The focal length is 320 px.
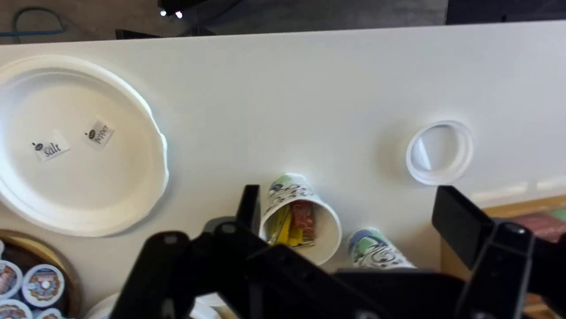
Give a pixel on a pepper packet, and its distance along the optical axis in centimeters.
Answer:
(100, 133), 40.5 centimeters

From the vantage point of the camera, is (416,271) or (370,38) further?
(370,38)

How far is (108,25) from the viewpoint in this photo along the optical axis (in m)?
1.153

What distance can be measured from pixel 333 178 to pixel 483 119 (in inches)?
8.53

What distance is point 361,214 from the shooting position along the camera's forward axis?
470 mm

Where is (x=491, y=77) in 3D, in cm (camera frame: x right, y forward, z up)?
(26.7, 42.0, 10.8)

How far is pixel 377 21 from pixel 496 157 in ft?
3.161

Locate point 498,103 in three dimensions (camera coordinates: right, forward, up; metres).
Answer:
(0.285, 0.432, 0.076)

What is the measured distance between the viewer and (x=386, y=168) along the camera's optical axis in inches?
17.70

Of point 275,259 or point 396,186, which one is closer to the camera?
point 275,259

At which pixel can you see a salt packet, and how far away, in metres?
(50, 145), 0.405 metres

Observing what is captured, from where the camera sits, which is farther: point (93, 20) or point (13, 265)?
point (93, 20)

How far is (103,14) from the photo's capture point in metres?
1.142

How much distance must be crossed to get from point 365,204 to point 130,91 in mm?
338

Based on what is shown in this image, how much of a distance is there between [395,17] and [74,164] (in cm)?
123.0

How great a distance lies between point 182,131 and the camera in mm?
411

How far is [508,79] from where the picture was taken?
0.423 metres

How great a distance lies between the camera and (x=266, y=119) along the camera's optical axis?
0.415m

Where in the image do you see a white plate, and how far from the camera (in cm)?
[152,177], 42.0 cm

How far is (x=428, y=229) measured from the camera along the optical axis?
0.487 meters
